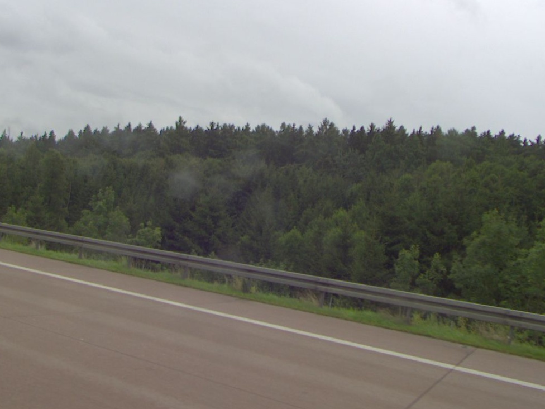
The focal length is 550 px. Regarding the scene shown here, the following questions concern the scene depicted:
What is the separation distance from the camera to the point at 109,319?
7.93 meters

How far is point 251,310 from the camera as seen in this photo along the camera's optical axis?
36.5 ft

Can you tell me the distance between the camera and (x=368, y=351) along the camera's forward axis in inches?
335

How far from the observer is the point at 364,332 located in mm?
10605

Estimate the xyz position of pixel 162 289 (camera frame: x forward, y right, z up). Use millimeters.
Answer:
(12507, -2547, -1899)

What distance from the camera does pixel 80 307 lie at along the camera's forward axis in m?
8.66

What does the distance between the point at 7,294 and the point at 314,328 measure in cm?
542

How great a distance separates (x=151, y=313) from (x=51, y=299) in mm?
1702

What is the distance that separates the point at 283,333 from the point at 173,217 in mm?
49010

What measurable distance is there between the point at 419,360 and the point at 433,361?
0.24 metres

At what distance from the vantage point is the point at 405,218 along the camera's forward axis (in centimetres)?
4728

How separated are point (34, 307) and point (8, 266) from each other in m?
5.50

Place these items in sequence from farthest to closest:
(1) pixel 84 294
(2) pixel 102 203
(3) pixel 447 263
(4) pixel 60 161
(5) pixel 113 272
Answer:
(4) pixel 60 161
(2) pixel 102 203
(3) pixel 447 263
(5) pixel 113 272
(1) pixel 84 294

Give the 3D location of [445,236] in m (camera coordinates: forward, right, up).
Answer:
(43.54, 13.20, -2.40)

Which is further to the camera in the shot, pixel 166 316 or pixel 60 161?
pixel 60 161

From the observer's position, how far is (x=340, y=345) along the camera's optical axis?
8685 mm

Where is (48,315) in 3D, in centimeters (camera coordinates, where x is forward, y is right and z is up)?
(757, -320, -153)

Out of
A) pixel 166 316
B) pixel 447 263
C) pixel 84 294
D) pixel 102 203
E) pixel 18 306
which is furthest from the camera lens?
pixel 102 203

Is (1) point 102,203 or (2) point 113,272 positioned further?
(1) point 102,203

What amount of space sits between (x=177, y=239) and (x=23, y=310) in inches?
1964

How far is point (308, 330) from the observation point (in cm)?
978

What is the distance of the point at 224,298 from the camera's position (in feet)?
41.5

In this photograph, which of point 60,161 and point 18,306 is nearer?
point 18,306
